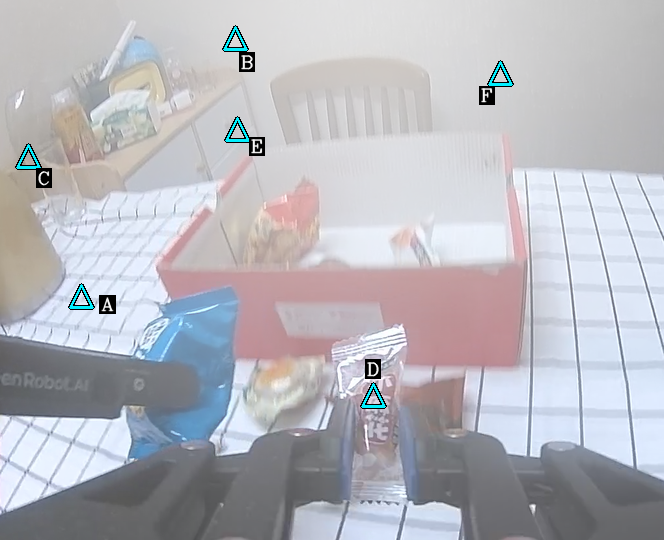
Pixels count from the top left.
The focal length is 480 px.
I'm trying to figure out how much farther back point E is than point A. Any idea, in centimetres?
67.7 cm farther.
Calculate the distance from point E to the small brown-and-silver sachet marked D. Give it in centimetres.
Roughly 121.9 cm.
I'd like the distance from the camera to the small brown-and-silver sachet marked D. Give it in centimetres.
Maybe 13.0 cm.
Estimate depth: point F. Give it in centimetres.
109.4 cm, roughly.
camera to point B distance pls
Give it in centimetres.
That's 119.4 cm.
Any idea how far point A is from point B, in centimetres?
Estimated: 90.8 cm.
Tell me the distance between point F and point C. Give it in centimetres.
Around 110.0 cm, point to point.
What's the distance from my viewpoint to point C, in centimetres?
That's 84.2 cm.
